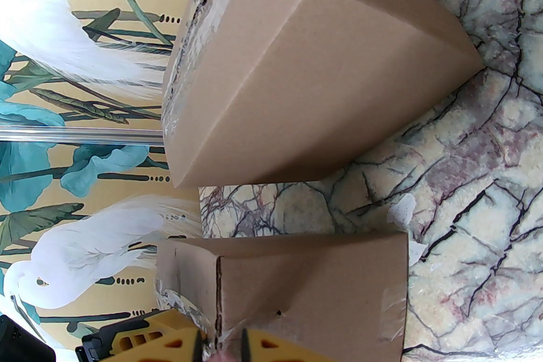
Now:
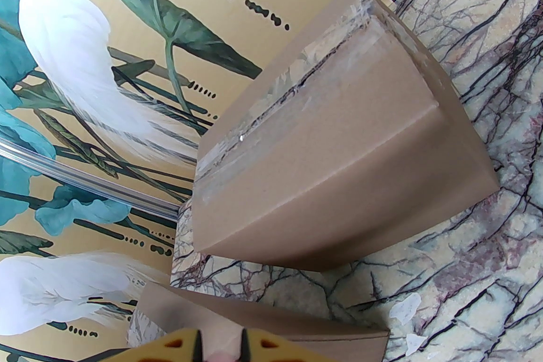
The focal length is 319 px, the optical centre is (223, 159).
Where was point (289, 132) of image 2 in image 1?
[203, 52]
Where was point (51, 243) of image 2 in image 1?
[82, 204]
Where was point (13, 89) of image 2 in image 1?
[4, 80]
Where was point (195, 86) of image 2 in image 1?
[166, 19]
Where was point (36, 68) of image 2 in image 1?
[16, 54]
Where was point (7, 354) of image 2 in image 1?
[66, 324]
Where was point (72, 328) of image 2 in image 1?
[119, 280]
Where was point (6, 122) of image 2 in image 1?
[9, 110]
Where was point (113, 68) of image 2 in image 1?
[84, 27]
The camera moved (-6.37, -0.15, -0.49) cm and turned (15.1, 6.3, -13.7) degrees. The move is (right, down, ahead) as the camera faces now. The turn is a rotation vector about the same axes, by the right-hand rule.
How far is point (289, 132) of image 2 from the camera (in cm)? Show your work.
In image 1: (203, 52)
Lens distortion: small
Corrected for the turn = (203, 52) rotated by (-15.1, -6.3, 13.7) degrees = (185, 133)
Shift in x = 185 - 289 = -104 px
Pixels from centre = 185 - 223 = -38 px
Depth = (focal length * move right - pixels from centre * move ahead) / shift = (319 * (-6.37) - (-38) * (-0.49)) / (-104) = (-2032.03 - 18.62) / (-104) = -2050.65 / (-104) = 19.7 cm
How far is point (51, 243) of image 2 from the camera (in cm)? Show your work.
In image 1: (82, 204)
Lens distortion: too large to triangulate
Depth by eye ≈ 69.1 cm
